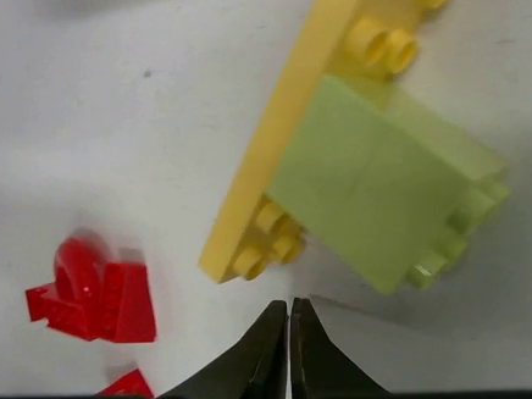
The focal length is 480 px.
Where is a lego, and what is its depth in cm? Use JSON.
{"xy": [380, 177], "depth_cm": 9.8}
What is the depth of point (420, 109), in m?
0.113
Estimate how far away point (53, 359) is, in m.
0.263
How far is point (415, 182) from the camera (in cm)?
9.4
